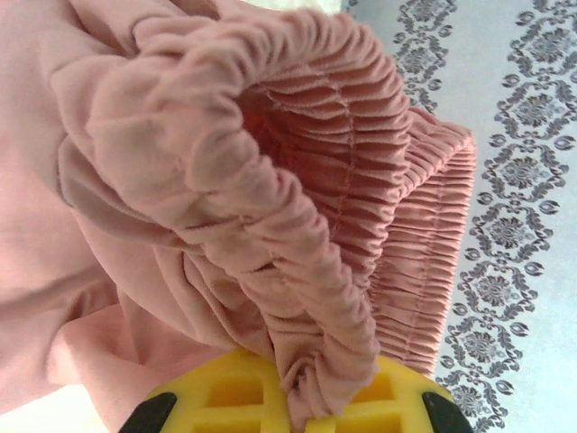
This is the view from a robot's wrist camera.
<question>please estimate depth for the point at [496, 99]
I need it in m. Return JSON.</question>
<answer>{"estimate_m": 0.356}</answer>
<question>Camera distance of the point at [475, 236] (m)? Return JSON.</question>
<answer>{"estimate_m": 0.364}</answer>
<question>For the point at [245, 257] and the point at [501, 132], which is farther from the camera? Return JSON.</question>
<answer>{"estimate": "point at [501, 132]"}</answer>
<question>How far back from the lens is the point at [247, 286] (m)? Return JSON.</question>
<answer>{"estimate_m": 0.065}</answer>
